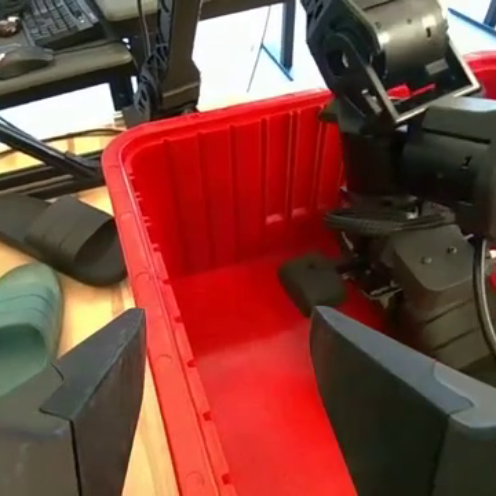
claw tip to the bin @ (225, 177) distance - 36.7 cm
